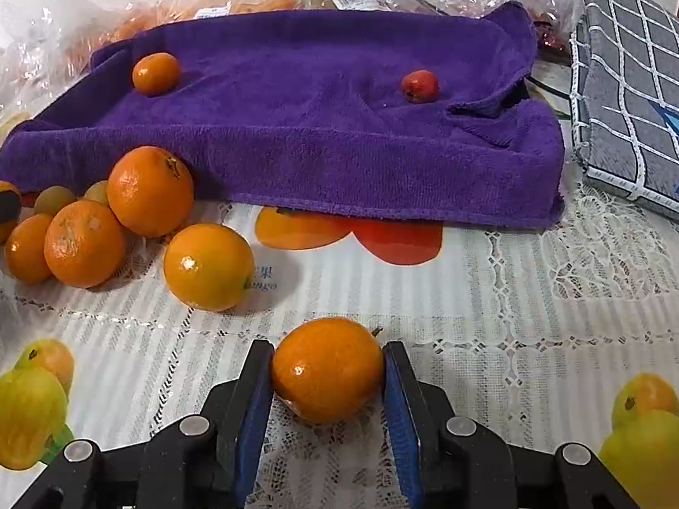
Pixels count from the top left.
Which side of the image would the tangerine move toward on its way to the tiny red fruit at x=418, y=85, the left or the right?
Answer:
right
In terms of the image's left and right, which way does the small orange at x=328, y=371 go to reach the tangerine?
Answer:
left
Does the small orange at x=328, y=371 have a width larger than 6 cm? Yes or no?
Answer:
no
